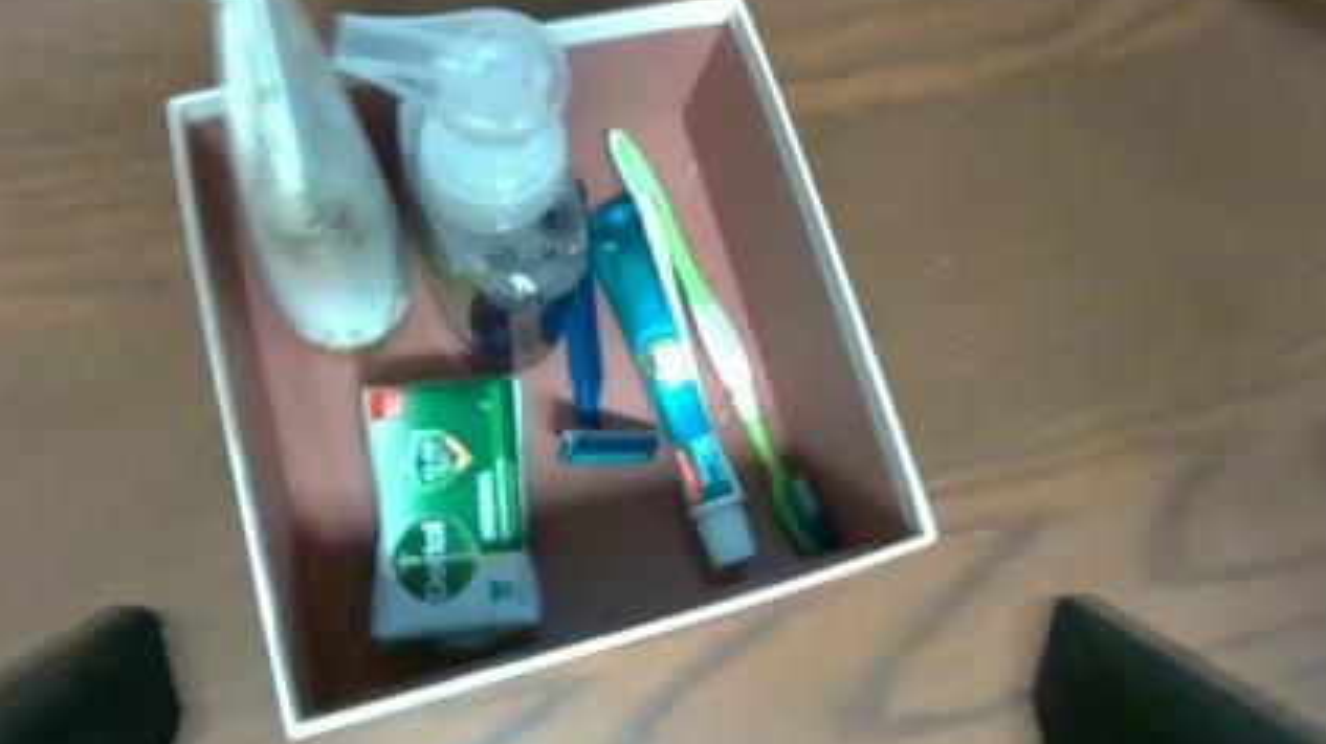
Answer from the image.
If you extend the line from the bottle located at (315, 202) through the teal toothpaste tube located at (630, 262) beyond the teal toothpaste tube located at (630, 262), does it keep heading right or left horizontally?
right
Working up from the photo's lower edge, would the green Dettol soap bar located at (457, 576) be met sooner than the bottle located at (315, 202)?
yes
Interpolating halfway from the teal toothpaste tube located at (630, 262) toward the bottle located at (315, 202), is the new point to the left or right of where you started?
left
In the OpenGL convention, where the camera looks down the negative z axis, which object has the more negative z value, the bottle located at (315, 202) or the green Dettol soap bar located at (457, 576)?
the green Dettol soap bar
